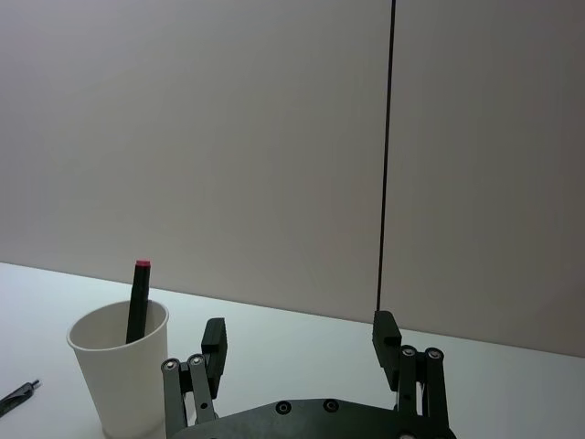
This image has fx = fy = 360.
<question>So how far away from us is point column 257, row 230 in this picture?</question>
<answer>Somewhere near 21.7 in.</answer>
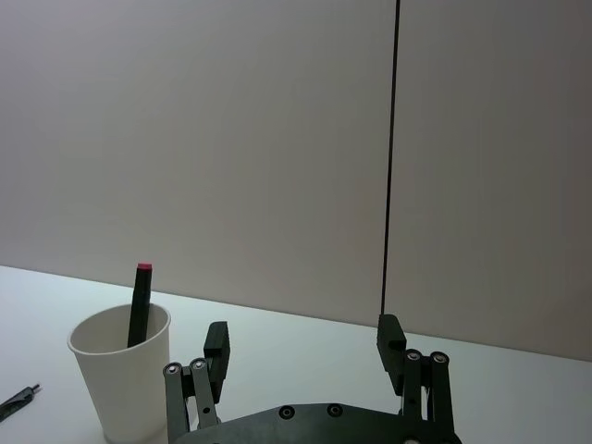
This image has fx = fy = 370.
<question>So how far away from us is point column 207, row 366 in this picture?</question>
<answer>Somewhere near 5.6 in.</answer>
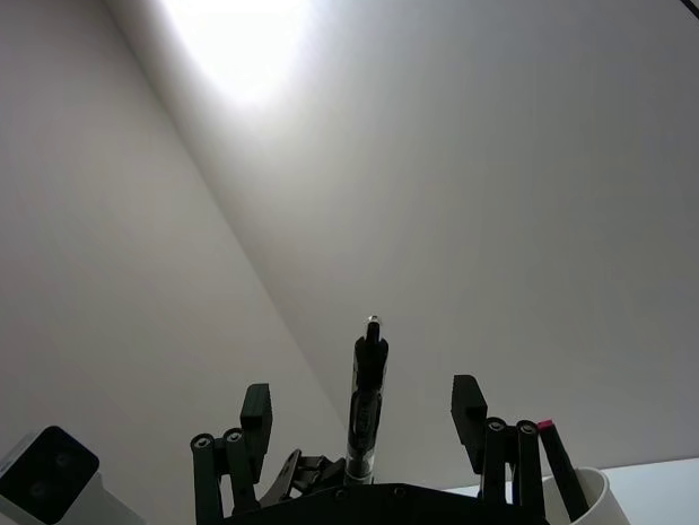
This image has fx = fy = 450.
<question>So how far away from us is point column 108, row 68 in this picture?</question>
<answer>Somewhere near 39.5 in.</answer>
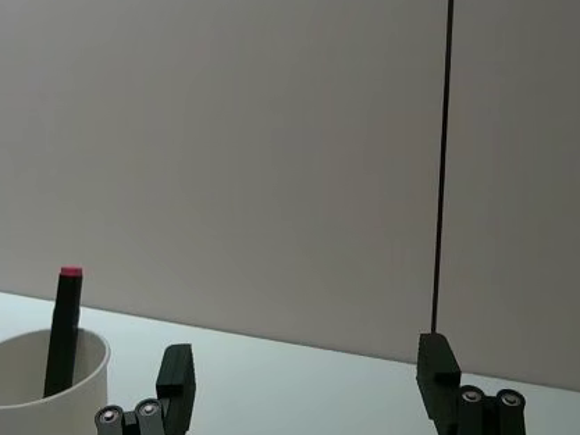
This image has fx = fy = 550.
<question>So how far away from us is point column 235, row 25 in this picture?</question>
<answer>Somewhere near 19.2 in.</answer>
